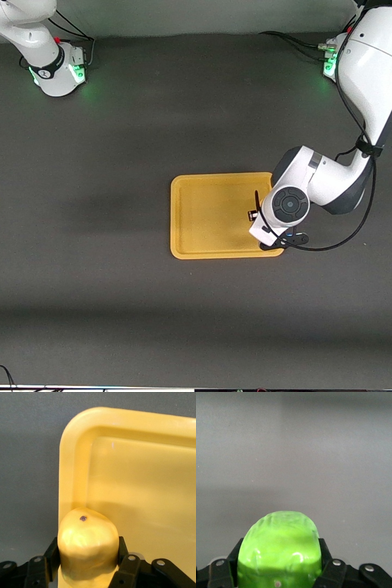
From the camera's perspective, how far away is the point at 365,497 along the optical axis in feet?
1.584

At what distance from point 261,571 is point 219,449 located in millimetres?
441

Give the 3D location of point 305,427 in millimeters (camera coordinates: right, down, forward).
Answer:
(29, -164, 444)

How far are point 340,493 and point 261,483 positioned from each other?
8.83 inches

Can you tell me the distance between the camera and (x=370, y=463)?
1.510 feet

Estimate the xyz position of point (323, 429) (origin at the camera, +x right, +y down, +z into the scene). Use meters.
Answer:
(0.077, -0.159, 0.444)

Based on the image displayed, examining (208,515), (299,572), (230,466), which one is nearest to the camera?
(299,572)

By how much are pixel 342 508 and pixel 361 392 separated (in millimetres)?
306

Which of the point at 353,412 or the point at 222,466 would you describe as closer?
the point at 353,412

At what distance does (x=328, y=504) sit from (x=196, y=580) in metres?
0.418

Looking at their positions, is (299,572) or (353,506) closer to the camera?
(299,572)

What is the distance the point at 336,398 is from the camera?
42.6cm

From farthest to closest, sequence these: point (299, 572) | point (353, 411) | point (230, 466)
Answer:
1. point (230, 466)
2. point (353, 411)
3. point (299, 572)

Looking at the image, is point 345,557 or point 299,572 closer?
point 299,572

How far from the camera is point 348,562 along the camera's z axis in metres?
0.532

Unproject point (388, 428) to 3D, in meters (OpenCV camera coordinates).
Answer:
(0.243, -0.158, 0.439)

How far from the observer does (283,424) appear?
0.444 m

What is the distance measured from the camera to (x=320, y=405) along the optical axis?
43.1cm

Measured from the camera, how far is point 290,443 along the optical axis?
0.455m

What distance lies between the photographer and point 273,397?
0.430m

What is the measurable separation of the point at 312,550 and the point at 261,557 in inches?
1.25

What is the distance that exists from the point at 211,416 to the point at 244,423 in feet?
0.295

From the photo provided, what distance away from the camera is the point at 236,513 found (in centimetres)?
50.7
